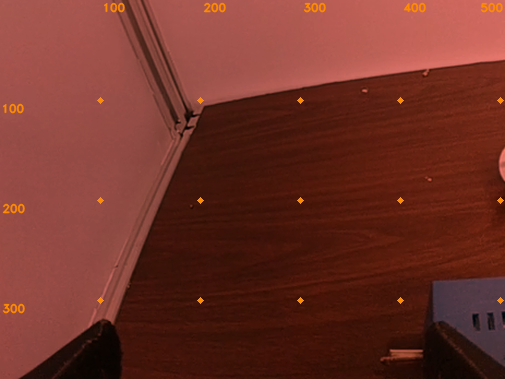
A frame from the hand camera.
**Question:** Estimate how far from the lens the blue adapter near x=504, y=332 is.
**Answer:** 0.110 m.

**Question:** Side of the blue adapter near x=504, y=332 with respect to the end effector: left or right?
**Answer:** Right.

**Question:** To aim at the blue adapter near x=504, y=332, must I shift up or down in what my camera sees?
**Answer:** Down.

